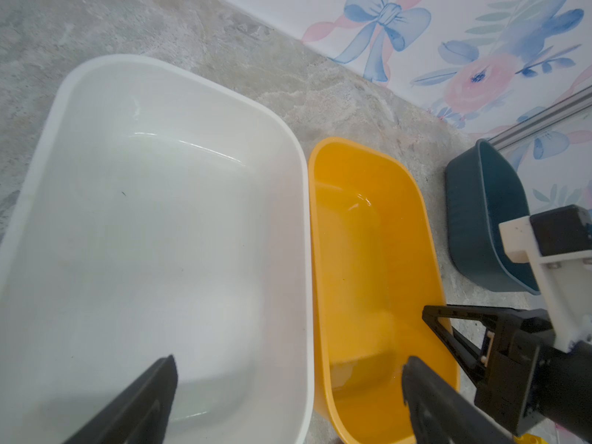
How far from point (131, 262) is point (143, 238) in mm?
19

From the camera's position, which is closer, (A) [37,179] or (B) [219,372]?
(A) [37,179]

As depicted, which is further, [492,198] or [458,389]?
[492,198]

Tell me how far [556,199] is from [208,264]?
0.78 meters

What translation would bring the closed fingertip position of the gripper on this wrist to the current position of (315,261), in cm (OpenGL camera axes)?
(1.8, 2.4, -9.8)

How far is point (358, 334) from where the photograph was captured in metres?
0.27

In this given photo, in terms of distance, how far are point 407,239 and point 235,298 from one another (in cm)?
20.5

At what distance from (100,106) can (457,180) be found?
1.624ft

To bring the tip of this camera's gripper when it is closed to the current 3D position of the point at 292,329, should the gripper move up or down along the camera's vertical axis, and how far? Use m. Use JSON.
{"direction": "down", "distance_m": 0.020}

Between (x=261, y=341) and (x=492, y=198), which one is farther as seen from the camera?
(x=492, y=198)

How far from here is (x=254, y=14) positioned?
35.2 centimetres

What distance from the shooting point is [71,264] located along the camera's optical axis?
0.532ft

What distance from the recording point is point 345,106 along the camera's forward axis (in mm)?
385

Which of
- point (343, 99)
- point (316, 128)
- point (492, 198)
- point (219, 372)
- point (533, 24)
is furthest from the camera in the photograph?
point (492, 198)

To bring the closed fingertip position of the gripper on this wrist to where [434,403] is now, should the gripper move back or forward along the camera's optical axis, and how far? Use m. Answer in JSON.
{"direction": "back", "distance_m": 0.019}

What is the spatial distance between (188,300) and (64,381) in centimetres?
8.1

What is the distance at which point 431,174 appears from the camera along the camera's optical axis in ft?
1.51

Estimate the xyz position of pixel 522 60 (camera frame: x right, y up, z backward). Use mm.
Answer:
(420, 280, -479)

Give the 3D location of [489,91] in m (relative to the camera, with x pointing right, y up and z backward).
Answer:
(0.405, 0.255, -0.539)

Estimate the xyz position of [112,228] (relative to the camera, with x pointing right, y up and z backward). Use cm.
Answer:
(-13.6, -0.5, -17.9)

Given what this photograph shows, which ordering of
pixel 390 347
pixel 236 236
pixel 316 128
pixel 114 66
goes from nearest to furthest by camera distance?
pixel 114 66 < pixel 236 236 < pixel 390 347 < pixel 316 128

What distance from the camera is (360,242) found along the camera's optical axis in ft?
1.01

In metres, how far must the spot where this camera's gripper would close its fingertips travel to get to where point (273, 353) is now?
0.11

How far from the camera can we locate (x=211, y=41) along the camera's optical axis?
0.28 meters

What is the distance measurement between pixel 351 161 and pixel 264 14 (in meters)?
0.25

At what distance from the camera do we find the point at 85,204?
17.4 centimetres

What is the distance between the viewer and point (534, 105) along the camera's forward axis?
587 mm
